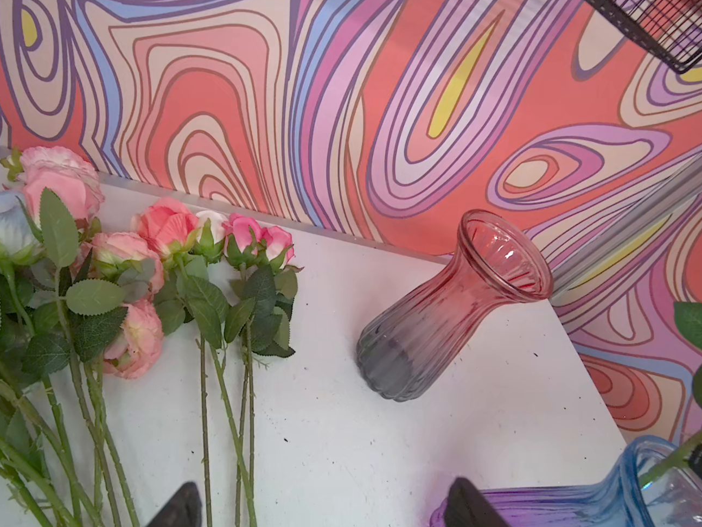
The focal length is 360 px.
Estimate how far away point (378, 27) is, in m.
0.416
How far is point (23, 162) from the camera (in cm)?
37.5
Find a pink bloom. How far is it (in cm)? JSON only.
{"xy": [131, 355], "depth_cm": 32.3}
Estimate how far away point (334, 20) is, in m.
0.405
